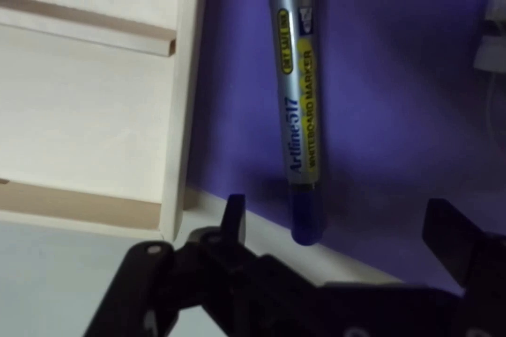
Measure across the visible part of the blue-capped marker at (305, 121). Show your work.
Actual size: about 1.8 cm
Endpoints: (280, 123), (319, 120)
Size in pixels = sqrt((319 - 280)^2 + (123 - 120)^2) = 39 px
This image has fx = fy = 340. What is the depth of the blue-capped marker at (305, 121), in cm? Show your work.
Depth = focal length * actual size / size in pixels = 340 * 1.8 / 39 = 15.7 cm
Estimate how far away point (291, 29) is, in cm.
13.5
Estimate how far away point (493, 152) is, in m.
0.18
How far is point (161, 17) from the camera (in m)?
0.15
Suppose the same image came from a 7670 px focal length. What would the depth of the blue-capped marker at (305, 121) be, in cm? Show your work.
Depth = focal length * actual size / size in pixels = 7670 * 1.8 / 39 = 354.0 cm
